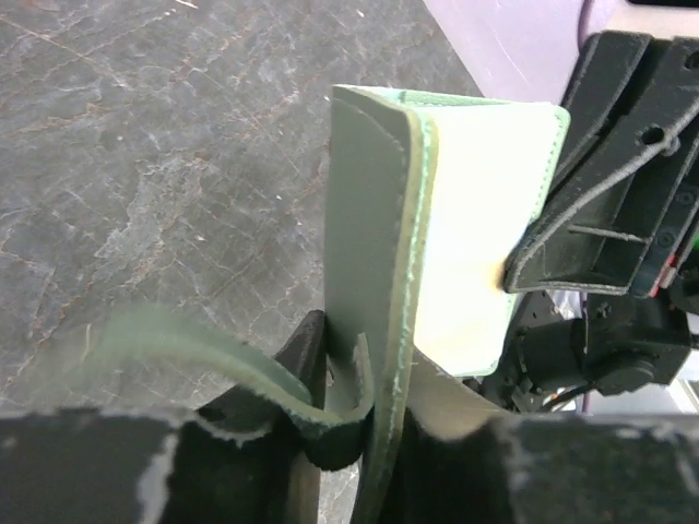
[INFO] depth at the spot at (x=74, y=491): 3 centimeters.
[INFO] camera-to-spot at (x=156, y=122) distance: 30 centimeters.
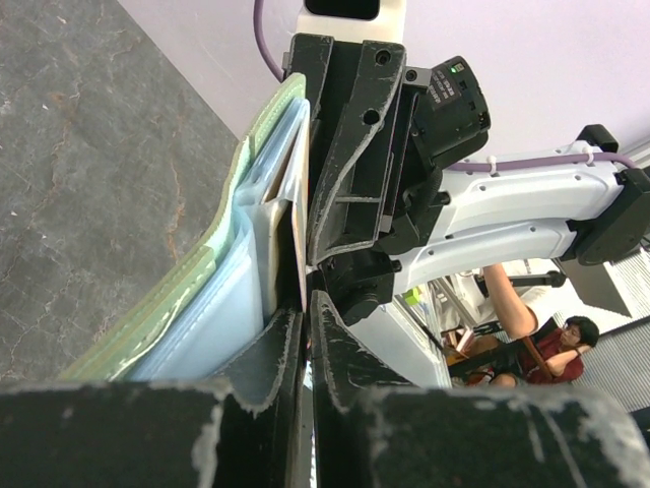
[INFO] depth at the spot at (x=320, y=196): 18 centimeters.
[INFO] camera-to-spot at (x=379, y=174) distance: 23 centimeters.
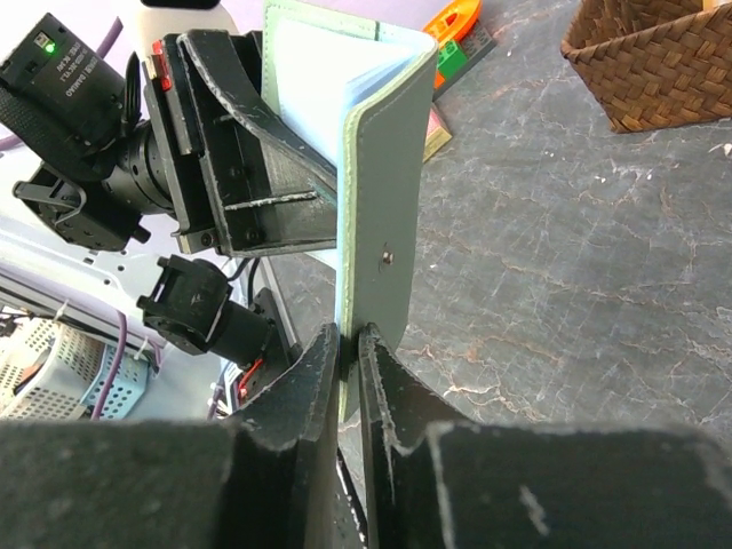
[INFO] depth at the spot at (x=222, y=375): 64 centimeters.
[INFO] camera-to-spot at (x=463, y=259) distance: 41 centimeters.
